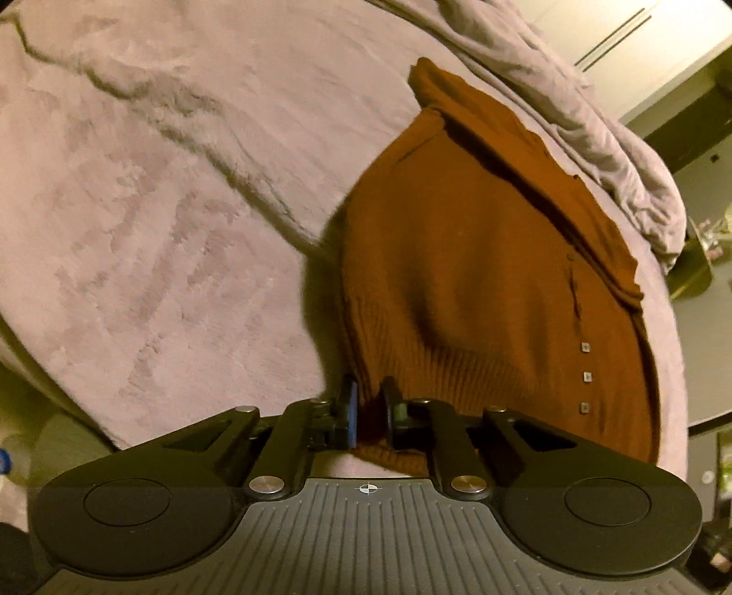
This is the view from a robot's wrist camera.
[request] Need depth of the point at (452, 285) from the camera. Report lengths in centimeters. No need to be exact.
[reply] 21
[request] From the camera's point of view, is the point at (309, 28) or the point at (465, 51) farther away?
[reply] point at (465, 51)
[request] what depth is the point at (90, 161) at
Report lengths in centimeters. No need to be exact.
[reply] 13
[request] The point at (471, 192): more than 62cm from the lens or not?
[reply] No
